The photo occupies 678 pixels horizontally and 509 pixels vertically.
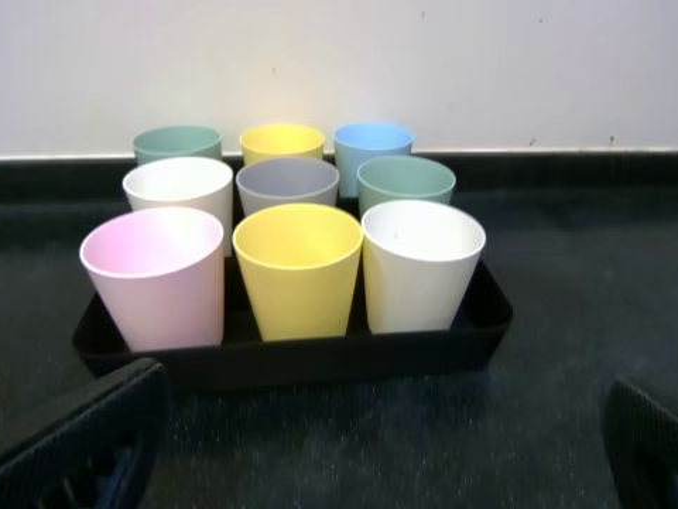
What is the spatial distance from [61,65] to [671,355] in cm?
55.4

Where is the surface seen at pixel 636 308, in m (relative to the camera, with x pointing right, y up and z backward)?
(0.236, -0.043, -0.350)

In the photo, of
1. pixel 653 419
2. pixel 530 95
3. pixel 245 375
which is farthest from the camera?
pixel 530 95

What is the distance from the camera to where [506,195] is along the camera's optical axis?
0.51 m

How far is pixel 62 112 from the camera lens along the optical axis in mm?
447

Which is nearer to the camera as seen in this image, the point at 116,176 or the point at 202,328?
the point at 202,328

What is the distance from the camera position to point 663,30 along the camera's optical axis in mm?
450

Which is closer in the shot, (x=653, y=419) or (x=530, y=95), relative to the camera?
(x=653, y=419)

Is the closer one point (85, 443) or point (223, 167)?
point (85, 443)

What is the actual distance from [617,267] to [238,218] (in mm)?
336

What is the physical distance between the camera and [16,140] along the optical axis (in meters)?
0.46

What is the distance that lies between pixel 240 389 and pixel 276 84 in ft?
0.96

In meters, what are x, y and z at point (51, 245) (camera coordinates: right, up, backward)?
(-0.257, 0.008, -0.421)

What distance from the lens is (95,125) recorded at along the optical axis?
0.46m

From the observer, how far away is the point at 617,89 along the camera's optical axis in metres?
0.48

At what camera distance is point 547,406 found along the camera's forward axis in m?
0.27

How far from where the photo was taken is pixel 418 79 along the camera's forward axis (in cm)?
45.2

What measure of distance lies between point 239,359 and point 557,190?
0.43m

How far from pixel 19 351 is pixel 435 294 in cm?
27.4

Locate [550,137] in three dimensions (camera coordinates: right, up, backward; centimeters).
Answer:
(23.7, 13.1, -50.1)

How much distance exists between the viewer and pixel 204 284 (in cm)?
26.0

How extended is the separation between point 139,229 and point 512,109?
0.39m

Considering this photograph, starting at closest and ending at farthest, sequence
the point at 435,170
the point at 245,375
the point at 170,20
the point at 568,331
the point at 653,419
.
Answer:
the point at 653,419 → the point at 245,375 → the point at 568,331 → the point at 435,170 → the point at 170,20
